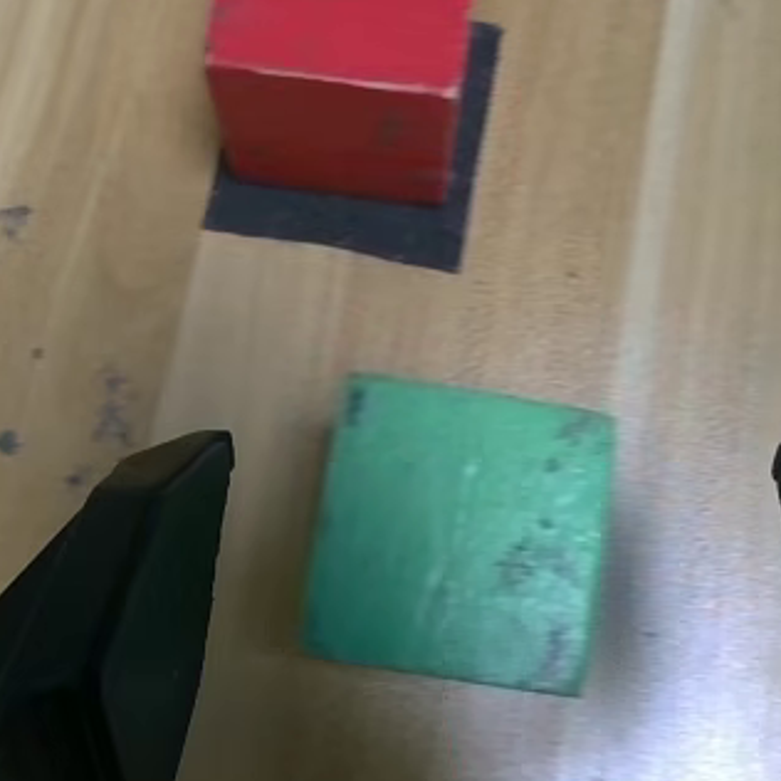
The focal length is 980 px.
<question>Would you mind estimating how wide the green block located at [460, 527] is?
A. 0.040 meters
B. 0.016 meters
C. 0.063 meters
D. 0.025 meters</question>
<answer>A.</answer>
